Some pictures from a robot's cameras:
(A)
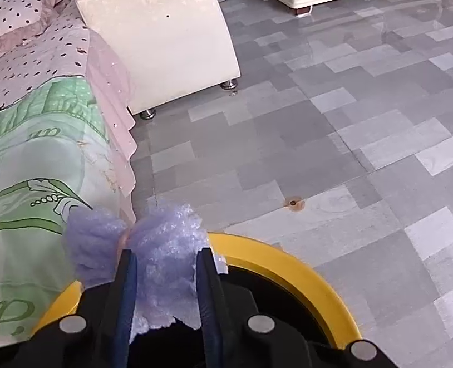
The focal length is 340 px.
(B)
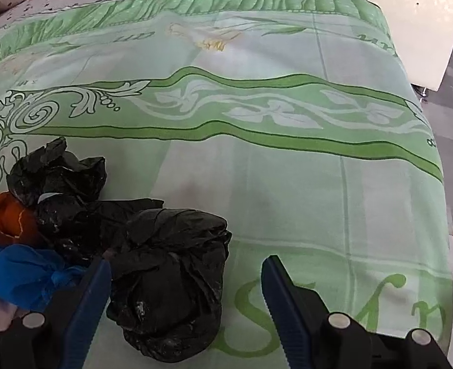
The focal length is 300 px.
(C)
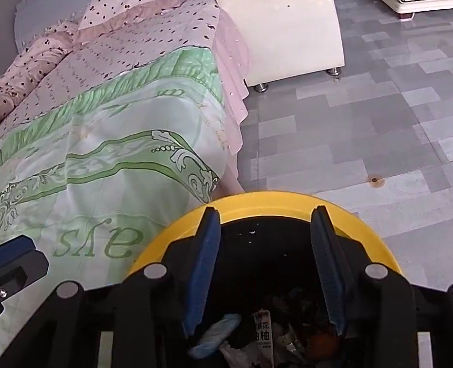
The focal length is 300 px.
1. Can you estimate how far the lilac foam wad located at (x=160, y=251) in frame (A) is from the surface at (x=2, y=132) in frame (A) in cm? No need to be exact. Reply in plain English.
As the crow flies, the surface at (x=2, y=132) in frame (A) to the lilac foam wad located at (x=160, y=251) in frame (A) is 65 cm.
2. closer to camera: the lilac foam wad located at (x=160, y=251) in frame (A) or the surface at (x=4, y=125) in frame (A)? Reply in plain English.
Between the lilac foam wad located at (x=160, y=251) in frame (A) and the surface at (x=4, y=125) in frame (A), the lens is nearest to the lilac foam wad located at (x=160, y=251) in frame (A).
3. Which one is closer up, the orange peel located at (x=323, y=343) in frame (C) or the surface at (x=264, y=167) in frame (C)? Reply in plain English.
The orange peel located at (x=323, y=343) in frame (C) and the surface at (x=264, y=167) in frame (C) differ in depth, and the closer of them is the orange peel located at (x=323, y=343) in frame (C).
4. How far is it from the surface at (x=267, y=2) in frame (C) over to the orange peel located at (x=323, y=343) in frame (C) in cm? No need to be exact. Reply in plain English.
The direct distance between the surface at (x=267, y=2) in frame (C) and the orange peel located at (x=323, y=343) in frame (C) works out to 113 cm.
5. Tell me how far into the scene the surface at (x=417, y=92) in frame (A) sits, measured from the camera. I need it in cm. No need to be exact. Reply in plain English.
The camera depth at the surface at (x=417, y=92) in frame (A) is 108 cm.
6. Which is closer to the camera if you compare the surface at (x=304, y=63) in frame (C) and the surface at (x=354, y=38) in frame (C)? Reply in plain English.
Out of the surface at (x=304, y=63) in frame (C) and the surface at (x=354, y=38) in frame (C), closest to the camera is the surface at (x=304, y=63) in frame (C).
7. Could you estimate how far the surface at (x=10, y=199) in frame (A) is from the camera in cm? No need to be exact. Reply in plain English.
The surface at (x=10, y=199) in frame (A) appears at a camera distance of 42 cm.
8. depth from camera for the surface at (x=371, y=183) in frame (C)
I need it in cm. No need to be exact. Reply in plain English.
The surface at (x=371, y=183) in frame (C) lies at roughly 83 cm from the camera.
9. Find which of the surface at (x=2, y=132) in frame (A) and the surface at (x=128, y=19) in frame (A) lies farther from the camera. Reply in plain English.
When the surface at (x=2, y=132) in frame (A) and the surface at (x=128, y=19) in frame (A) are compared by camera distance, the farther is the surface at (x=128, y=19) in frame (A).
